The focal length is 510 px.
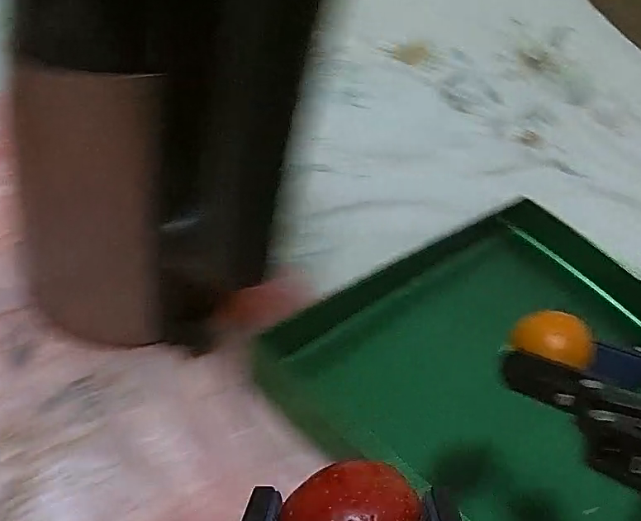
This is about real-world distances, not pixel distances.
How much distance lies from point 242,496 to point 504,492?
0.131m

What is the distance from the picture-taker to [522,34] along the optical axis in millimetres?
690

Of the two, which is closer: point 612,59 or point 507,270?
point 507,270

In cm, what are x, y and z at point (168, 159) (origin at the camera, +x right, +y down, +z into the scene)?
(-6.2, -4.3, 20.1)

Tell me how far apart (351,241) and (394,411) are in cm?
13.5

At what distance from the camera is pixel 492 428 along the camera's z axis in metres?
0.255

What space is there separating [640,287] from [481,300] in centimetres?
15.5

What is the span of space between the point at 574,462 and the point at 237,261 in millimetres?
215

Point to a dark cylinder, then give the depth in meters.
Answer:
(155, 129), 0.191 meters

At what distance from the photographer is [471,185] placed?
1.465 feet

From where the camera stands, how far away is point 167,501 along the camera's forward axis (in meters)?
0.192

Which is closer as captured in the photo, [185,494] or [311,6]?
[311,6]

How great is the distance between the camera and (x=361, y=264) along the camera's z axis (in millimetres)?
336

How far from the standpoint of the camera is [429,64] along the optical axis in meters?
0.638

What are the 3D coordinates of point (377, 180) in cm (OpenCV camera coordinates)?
(4.6, -6.7, 41.3)

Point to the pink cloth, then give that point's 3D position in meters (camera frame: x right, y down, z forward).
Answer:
(15, 517), at (-0.134, 0.101, 0.167)

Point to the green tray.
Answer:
(428, 376)

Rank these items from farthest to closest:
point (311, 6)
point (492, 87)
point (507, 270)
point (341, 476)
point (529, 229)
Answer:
point (492, 87), point (529, 229), point (507, 270), point (311, 6), point (341, 476)

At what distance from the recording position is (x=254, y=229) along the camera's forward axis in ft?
0.579

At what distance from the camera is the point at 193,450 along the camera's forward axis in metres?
0.214
